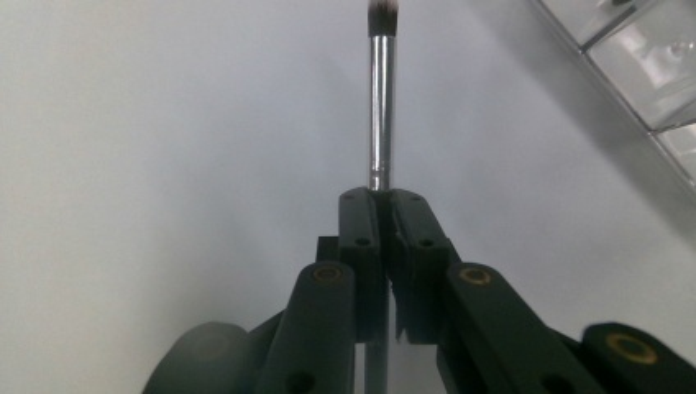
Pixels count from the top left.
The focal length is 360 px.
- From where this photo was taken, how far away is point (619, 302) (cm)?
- Approx. 13.8 centimetres.
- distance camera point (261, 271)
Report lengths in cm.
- Approx. 15.4 centimetres.
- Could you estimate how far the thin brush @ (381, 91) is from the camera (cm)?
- Approx. 9.7 centimetres.
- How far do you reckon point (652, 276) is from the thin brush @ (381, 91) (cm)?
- Approx. 13.0 centimetres.
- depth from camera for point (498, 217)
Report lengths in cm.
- Approx. 14.4 centimetres.
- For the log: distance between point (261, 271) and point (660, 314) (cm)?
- Approx. 15.9 centimetres.
